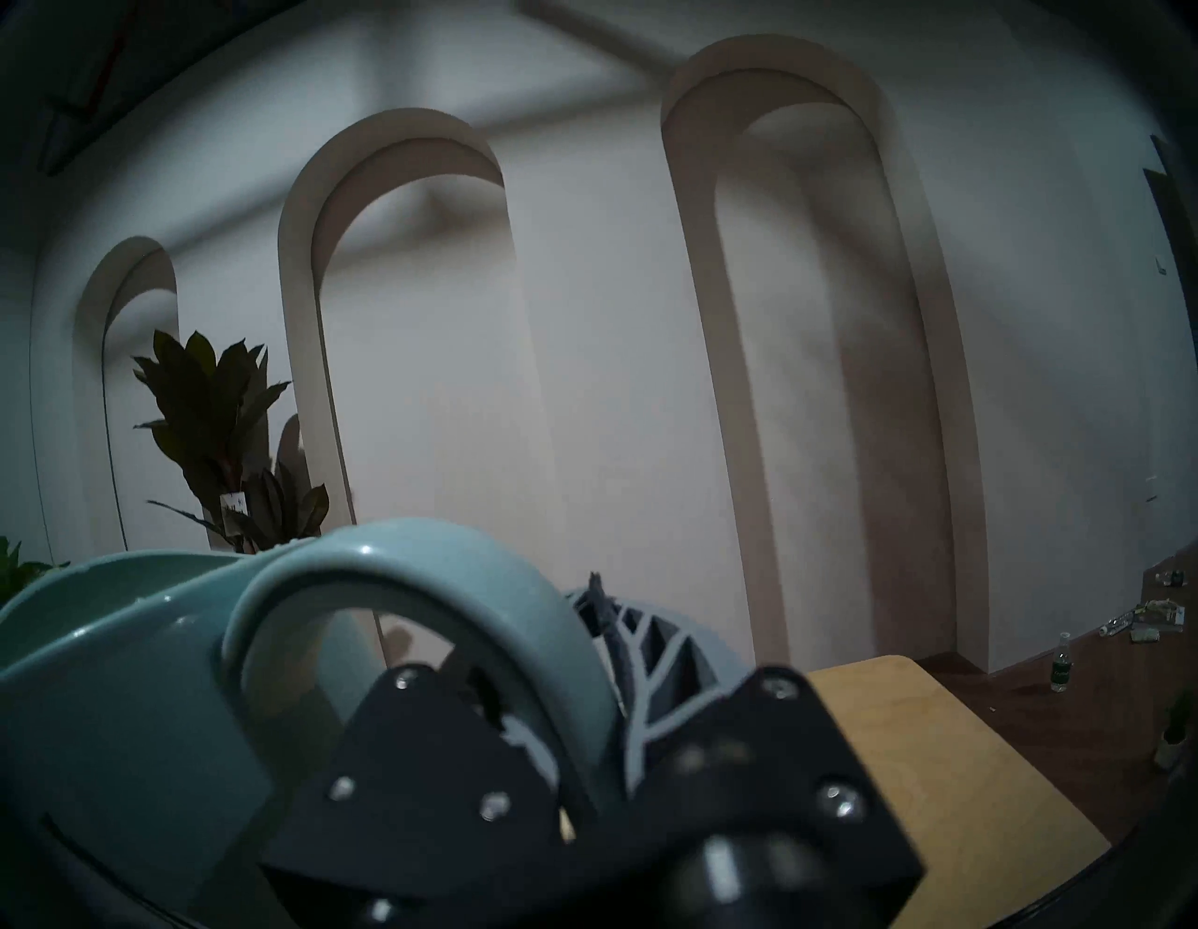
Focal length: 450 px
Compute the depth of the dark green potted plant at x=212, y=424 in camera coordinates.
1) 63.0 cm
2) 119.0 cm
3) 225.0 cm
2
